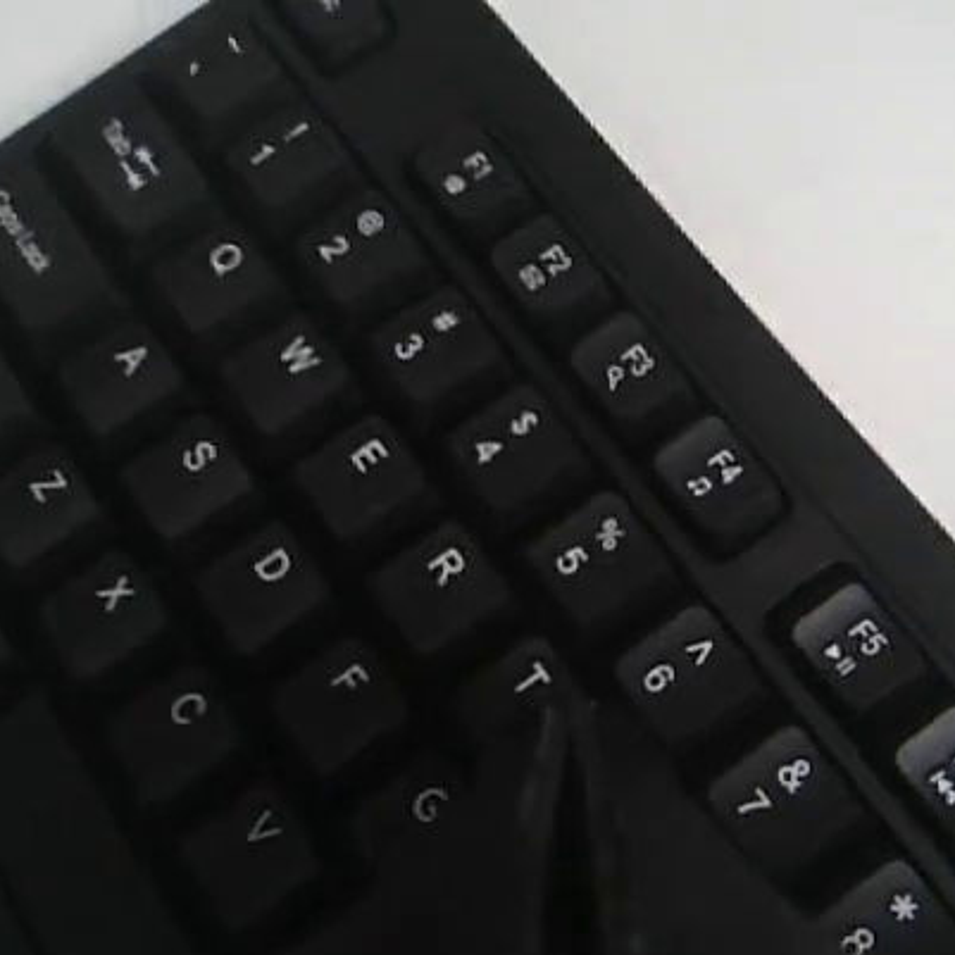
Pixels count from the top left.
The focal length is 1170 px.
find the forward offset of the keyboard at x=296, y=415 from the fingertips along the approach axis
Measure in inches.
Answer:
2.2 inches
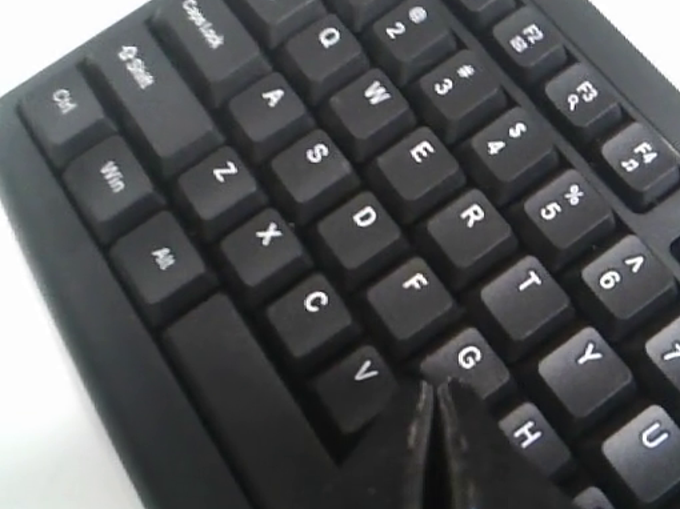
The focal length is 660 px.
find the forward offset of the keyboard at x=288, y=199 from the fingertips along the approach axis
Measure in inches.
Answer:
1.7 inches
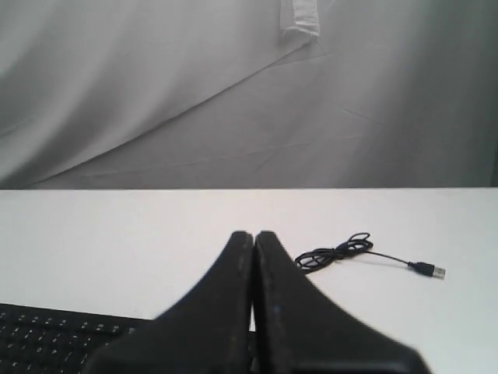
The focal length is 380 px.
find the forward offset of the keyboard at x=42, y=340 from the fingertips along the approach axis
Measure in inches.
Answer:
8.8 inches
